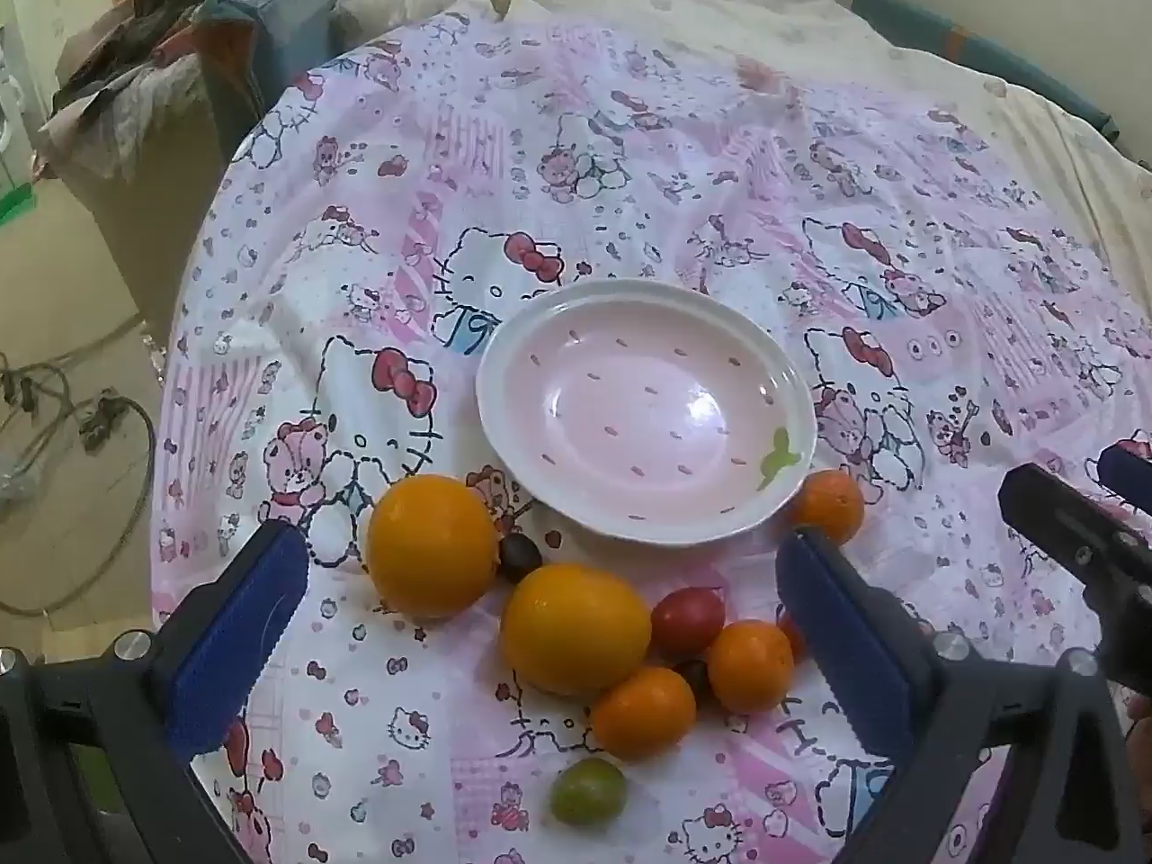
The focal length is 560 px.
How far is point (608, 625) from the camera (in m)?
0.196
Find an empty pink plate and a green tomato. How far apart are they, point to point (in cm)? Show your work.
Empty pink plate: pixel (646, 413), depth ≈ 32.9 cm
Green tomato: pixel (588, 792), depth ≈ 16.2 cm
Gap across the image ≈ 13.9 cm
Depth gap = 32.9 - 16.2 = 16.7 cm
Straight-line distance = sqrt(gap across the image^2 + depth gap^2) = sqrt(13.9^2 + 16.7^2) = 21.7 cm
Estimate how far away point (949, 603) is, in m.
0.217
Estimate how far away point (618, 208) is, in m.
0.442
